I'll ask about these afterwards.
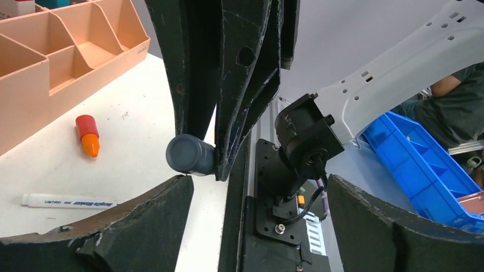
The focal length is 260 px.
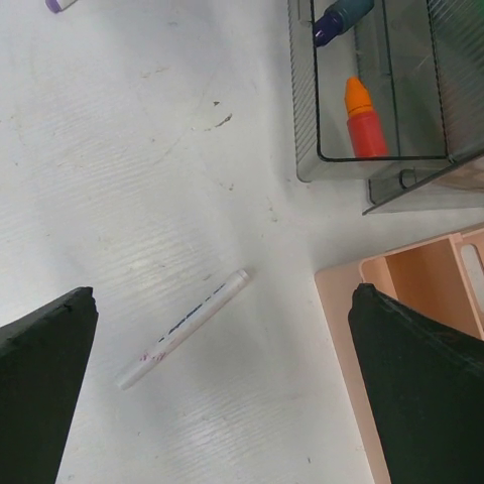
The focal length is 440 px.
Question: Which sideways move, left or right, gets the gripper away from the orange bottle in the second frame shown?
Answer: left

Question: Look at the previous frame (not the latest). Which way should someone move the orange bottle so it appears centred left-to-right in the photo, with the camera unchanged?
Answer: right

